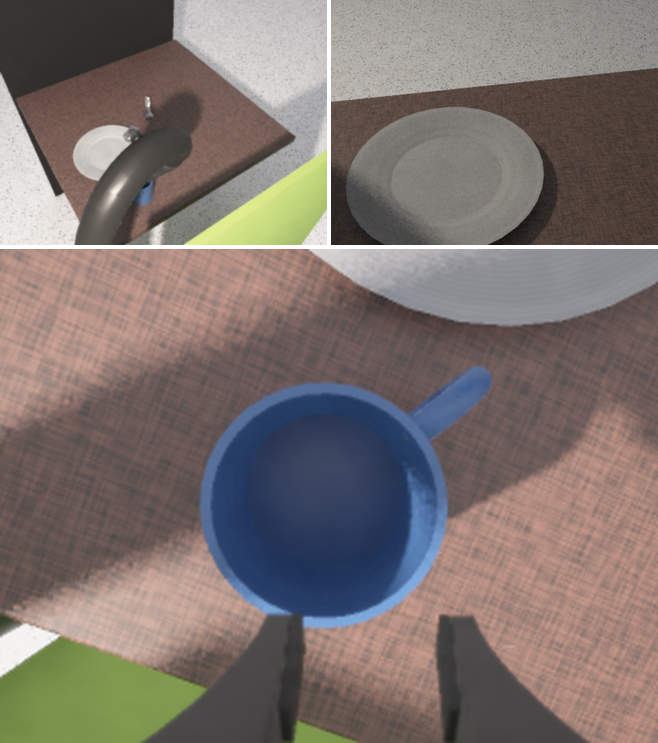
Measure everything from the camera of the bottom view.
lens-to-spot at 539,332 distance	268 mm
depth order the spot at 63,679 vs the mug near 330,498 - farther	the spot at 63,679
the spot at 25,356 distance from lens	268 mm
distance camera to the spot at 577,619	276 mm
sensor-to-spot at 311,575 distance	251 mm
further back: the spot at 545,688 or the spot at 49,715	the spot at 49,715
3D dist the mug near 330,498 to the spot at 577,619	128 mm
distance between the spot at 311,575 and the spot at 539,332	145 mm
